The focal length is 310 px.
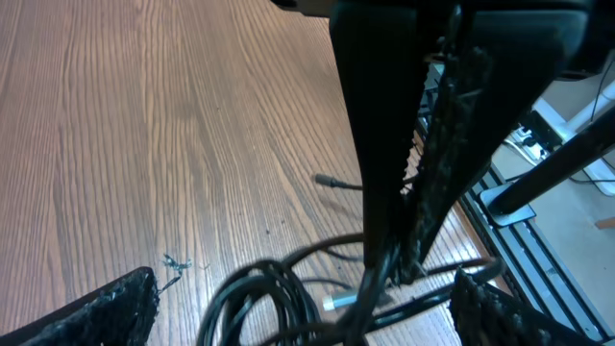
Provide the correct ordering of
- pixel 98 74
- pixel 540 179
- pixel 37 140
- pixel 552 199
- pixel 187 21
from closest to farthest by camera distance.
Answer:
pixel 540 179
pixel 37 140
pixel 98 74
pixel 187 21
pixel 552 199

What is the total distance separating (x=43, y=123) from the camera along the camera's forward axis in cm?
44.8

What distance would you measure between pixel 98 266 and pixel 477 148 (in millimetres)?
409

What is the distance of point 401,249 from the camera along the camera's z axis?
0.093 meters

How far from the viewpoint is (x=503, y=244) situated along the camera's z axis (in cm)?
35.1

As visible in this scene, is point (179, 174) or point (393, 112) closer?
point (393, 112)

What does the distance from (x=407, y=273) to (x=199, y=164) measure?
36.8 cm

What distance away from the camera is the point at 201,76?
49.4 centimetres

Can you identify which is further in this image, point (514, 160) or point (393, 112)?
point (514, 160)

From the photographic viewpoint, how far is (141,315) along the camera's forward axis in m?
0.086

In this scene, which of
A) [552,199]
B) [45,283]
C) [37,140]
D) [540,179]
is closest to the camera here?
[540,179]

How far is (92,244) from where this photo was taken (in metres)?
0.363

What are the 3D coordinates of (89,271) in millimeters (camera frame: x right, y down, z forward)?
(-246, 110, 348)

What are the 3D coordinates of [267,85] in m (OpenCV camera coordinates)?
(-0.063, -0.137, 0.485)

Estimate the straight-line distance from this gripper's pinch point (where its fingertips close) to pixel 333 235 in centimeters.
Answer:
28.0

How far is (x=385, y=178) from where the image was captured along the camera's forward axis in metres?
0.082

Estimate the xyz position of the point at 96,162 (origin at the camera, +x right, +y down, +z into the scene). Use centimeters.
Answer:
(-28.5, -1.4, 41.6)

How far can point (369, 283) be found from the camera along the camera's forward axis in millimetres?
95

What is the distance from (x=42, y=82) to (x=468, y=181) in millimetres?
632

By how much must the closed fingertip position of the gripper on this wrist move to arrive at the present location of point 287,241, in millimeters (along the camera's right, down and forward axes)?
(-23, 46, 271)

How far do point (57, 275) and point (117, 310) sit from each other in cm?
36.8

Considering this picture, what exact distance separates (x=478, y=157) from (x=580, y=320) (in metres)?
0.368

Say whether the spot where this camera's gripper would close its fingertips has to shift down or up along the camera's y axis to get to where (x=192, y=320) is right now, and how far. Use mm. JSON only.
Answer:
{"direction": "down", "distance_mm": 120}

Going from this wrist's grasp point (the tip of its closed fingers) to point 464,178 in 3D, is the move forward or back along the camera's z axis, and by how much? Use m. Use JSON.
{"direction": "back", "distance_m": 0.021}

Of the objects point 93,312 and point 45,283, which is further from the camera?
point 45,283

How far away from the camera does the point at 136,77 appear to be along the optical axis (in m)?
0.492

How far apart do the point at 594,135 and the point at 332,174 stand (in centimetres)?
25.8
